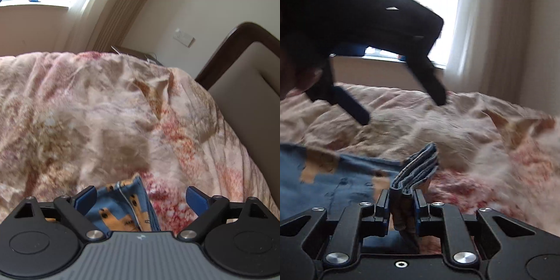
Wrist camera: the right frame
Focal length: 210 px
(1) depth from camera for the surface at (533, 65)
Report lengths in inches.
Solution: 53.3 in
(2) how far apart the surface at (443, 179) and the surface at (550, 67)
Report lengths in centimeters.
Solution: 132.5 cm
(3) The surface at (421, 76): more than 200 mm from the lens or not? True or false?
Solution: False
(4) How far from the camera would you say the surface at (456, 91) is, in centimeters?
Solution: 158.5 cm
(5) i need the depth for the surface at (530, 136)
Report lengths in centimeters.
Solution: 42.6 cm
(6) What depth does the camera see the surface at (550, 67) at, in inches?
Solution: 46.1 in
